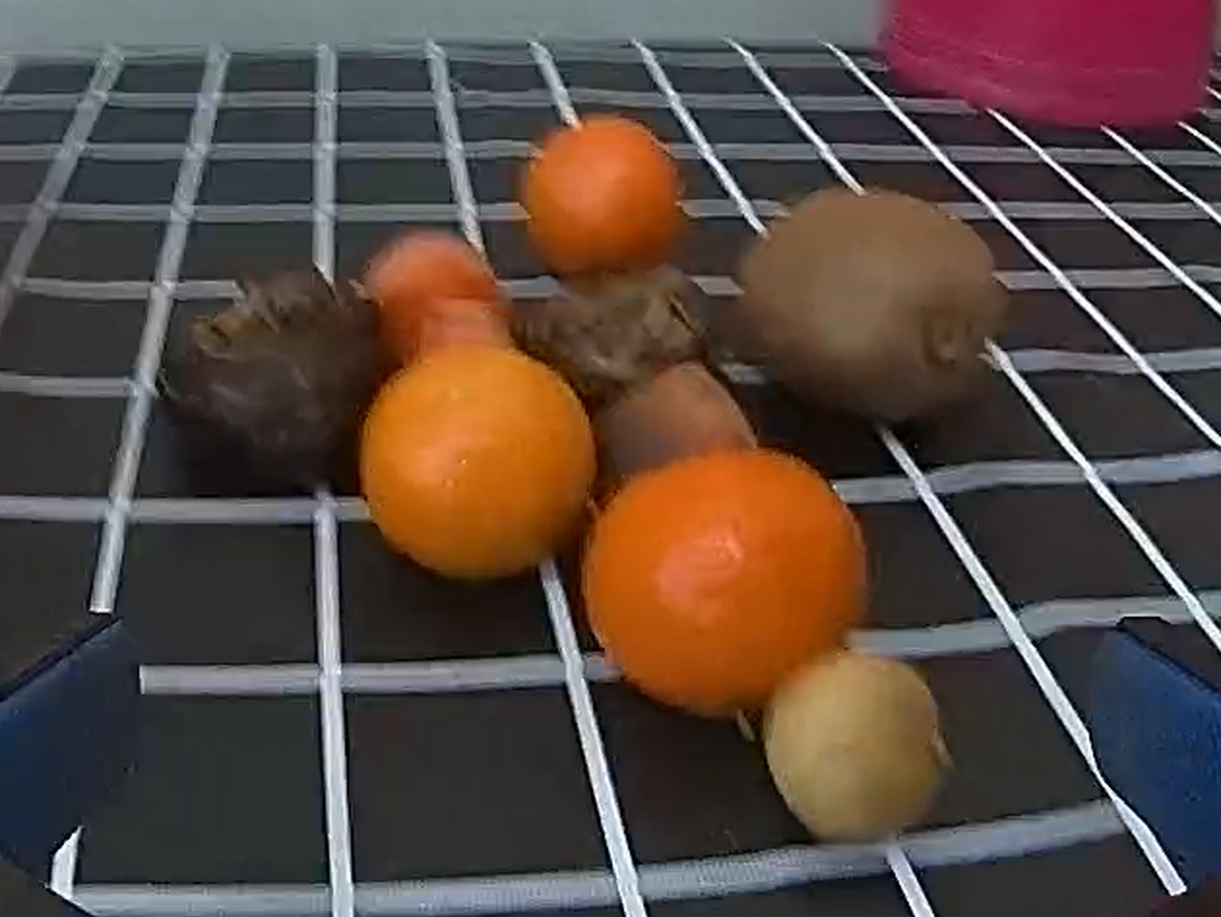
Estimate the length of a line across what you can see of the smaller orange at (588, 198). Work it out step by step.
Physical size ≈ 3.9 cm
Edge pixels: (523, 211), (679, 182)
Size in the image = sqrt((679 - 523)^2 + (211 - 182)^2) = 159 px
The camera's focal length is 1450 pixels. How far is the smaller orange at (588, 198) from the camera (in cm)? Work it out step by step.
Depth = focal length * physical size / size in the image = 1450 * 3.9 / 159 = 35.6 cm
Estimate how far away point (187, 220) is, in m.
0.39
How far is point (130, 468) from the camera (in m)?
0.28
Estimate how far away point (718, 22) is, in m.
0.60
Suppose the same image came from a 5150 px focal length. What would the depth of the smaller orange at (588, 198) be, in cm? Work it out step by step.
Depth = focal length * physical size / size in the image = 5150 * 3.9 / 159 = 126.3 cm
